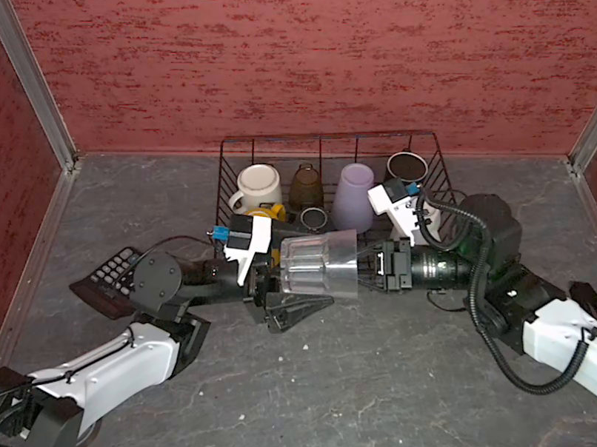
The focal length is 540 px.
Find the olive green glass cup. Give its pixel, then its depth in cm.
(306, 186), 105.4 cm
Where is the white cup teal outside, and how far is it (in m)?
(314, 217), 0.956 m
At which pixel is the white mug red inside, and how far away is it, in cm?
(258, 185), 104.6 cm
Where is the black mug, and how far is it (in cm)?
(411, 166), 106.4 cm
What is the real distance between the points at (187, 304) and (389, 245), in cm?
25.5
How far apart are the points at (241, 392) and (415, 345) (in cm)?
31.3
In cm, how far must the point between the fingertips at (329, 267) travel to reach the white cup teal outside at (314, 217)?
30.5
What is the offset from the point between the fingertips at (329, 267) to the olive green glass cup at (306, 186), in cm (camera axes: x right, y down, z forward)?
-2.5, -11.4, 39.8
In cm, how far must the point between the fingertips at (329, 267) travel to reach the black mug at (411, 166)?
47.4
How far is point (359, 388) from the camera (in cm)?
89.6
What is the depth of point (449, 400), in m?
0.89
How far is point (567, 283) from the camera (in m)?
1.04
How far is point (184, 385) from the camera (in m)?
0.90
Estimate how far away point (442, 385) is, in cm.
90.1
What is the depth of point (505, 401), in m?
0.89
